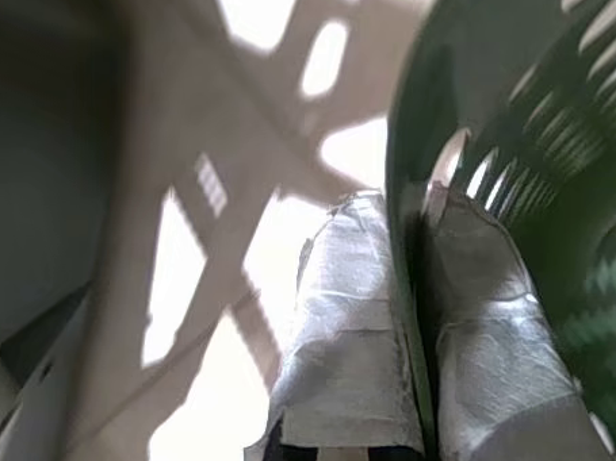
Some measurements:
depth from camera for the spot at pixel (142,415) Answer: 51.3 cm, roughly.
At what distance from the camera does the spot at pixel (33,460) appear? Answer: Somewhere near 44.9 cm.
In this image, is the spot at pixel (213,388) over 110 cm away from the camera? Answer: Nope.
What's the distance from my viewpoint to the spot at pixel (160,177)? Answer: About 48.5 cm.
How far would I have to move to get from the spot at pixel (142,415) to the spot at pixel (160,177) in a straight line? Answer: Best guess: 14.2 cm.
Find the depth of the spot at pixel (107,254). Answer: That's 50.3 cm.
